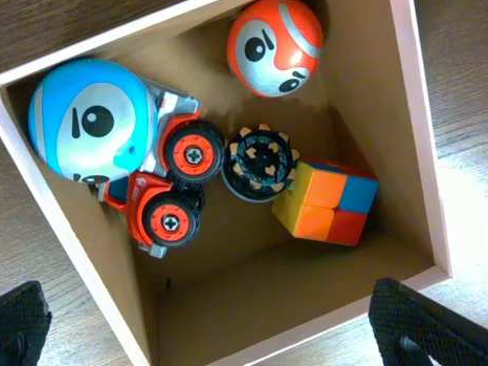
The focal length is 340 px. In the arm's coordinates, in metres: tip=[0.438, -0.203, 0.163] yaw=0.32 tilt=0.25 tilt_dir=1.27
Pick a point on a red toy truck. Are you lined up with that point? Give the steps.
Red toy truck: pixel (171, 188)
Going straight down, the gripper lands at: (183, 188)
Error right in the image ≈ -0.008 m
Error up in the image ≈ -0.001 m
Image right, in the arm's axes = (cos(yaw), sin(yaw)) = (cos(0.32), sin(0.32)) = (0.949, 0.315)
Image up, in the arm's axes = (-sin(yaw), cos(yaw)) = (-0.315, 0.949)
Move = error right × image right + error up × image up = -0.008 × (0.949, 0.315) + (-0.001) × (-0.315, 0.949) = (-0.007, -0.003) m
New position = tip + move = (0.438, -0.203) + (-0.007, -0.003) = (0.431, -0.206) m
Length of the move = √((-0.007)² + (-0.003)²) = 0.008 m
Lined up (within 0.02 m)? 0.008 < 0.02, so yes
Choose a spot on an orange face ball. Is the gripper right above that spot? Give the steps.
Orange face ball: pixel (274, 45)
Going straight down, the gripper lands at: (183, 188)
Error right in the image ≈ 0.052 m
Error up in the image ≈ 0.081 m
Image right, in the arm's axes = (cos(yaw), sin(yaw)) = (cos(0.32), sin(0.32)) = (0.949, 0.315)
Image up, in the arm's axes = (-sin(yaw), cos(yaw)) = (-0.315, 0.949)
Move = error right × image right + error up × image up = 0.052 × (0.949, 0.315) + 0.081 × (-0.315, 0.949) = (0.024, 0.093) m
New position = tip + move = (0.438, -0.203) + (0.024, 0.093) = (0.462, -0.110) m
Length of the move = √(0.024² + 0.093²) = 0.096 m
Lined up (within 0.02 m)? 0.096 ≥ 0.02, so no
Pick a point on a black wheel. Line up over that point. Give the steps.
Black wheel: pixel (261, 163)
Going straight down, the gripper lands at: (183, 188)
Error right in the image ≈ 0.055 m
Error up in the image ≈ 0.008 m
Image right, in the arm's axes = (cos(yaw), sin(yaw)) = (cos(0.32), sin(0.32)) = (0.949, 0.315)
Image up, in the arm's axes = (-sin(yaw), cos(yaw)) = (-0.315, 0.949)
Move = error right × image right + error up × image up = 0.055 × (0.949, 0.315) + 0.008 × (-0.315, 0.949) = (0.050, 0.025) m
New position = tip + move = (0.438, -0.203) + (0.050, 0.025) = (0.488, -0.178) m
Length of the move = √(0.050² + 0.025²) = 0.056 m
Already lined up (within 0.02 m)? 0.056 ≥ 0.02, so no
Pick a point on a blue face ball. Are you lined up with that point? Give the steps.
Blue face ball: pixel (91, 119)
Going straight down, the gripper lands at: (183, 188)
Error right in the image ≈ -0.041 m
Error up in the image ≈ 0.044 m
Image right, in the arm's axes = (cos(yaw), sin(yaw)) = (cos(0.32), sin(0.32)) = (0.949, 0.315)
Image up, in the arm's axes = (-sin(yaw), cos(yaw)) = (-0.315, 0.949)
Move = error right × image right + error up × image up = -0.041 × (0.949, 0.315) + 0.044 × (-0.315, 0.949) = (-0.053, 0.029) m
New position = tip + move = (0.438, -0.203) + (-0.053, 0.029) = (0.385, -0.174) m
Length of the move = √((-0.053)² + 0.029²) = 0.060 m
Lined up (within 0.02 m)? 0.060 ≥ 0.02, so no
